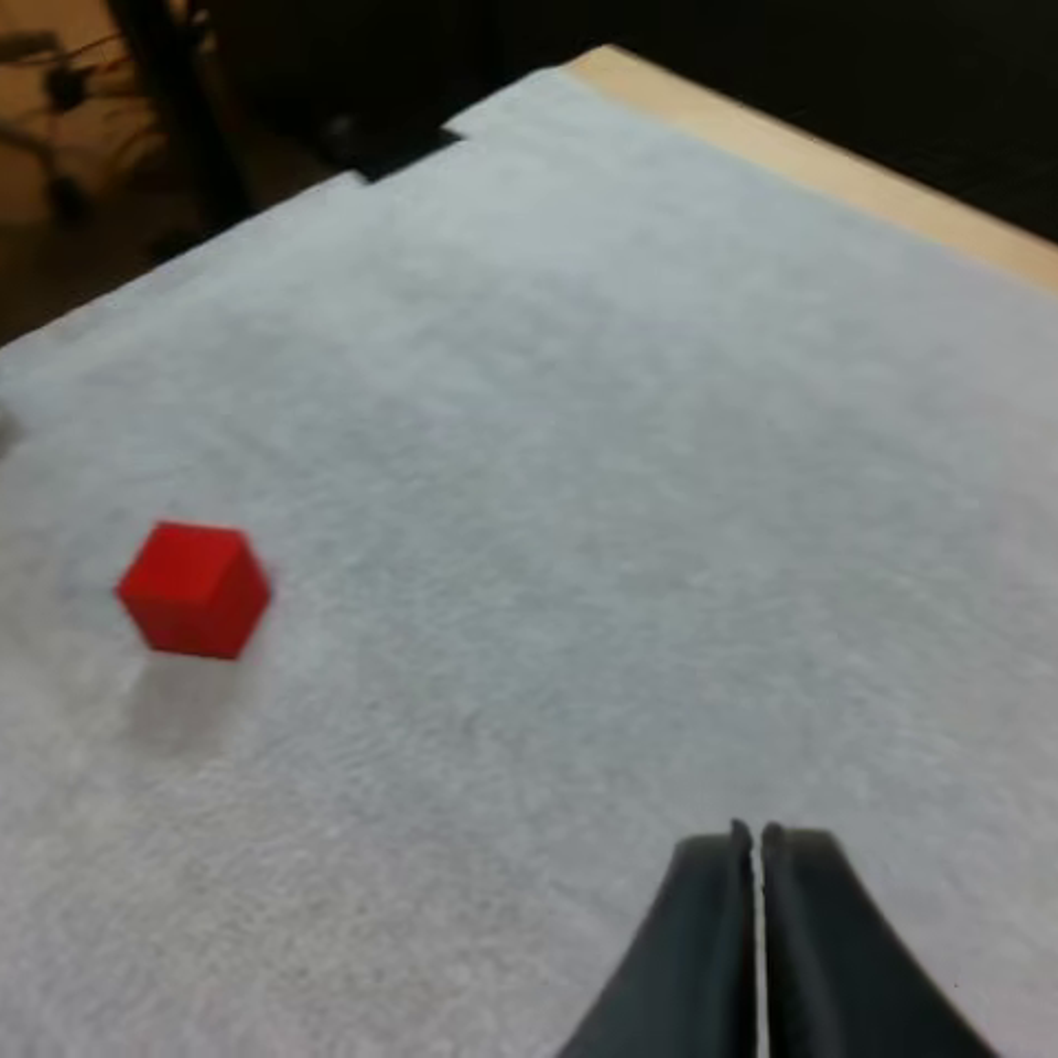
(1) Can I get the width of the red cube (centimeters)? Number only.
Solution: 5.9
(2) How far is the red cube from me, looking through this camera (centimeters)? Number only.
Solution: 53.3
